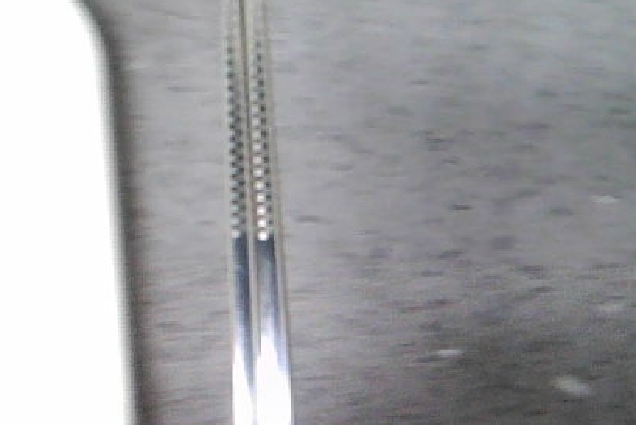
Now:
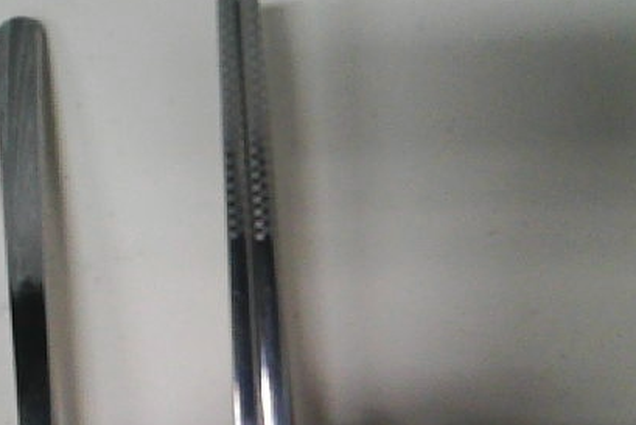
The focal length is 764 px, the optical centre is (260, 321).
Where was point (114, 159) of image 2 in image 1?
out of view
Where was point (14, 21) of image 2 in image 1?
out of view
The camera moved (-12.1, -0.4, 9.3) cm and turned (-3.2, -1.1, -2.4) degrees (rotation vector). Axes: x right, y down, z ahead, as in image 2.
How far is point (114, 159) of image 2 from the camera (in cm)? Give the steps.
In image 1: out of view, so can't triangulate
Depth by eye ≈ 14.4 cm
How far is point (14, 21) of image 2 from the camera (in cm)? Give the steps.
In image 1: out of view, so can't triangulate
Depth by eye ≈ 14.9 cm
